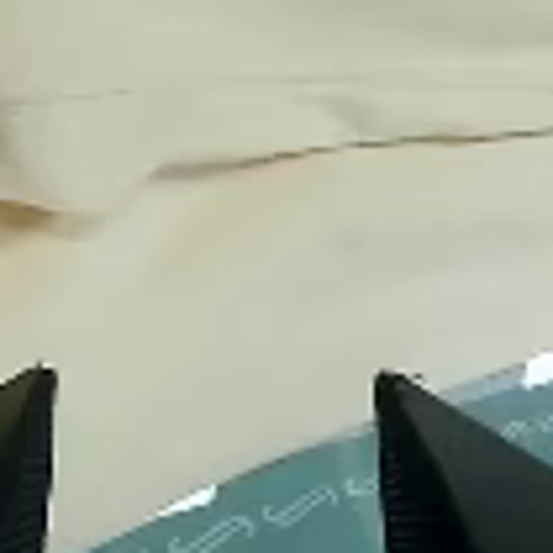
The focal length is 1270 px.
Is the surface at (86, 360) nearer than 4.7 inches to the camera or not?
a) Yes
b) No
b) No
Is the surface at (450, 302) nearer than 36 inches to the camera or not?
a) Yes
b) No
a) Yes
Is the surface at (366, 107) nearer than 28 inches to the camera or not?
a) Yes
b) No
a) Yes
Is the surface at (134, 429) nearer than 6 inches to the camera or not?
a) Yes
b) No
b) No
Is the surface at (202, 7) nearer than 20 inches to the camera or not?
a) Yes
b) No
a) Yes
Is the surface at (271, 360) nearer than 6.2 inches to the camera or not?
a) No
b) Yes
a) No
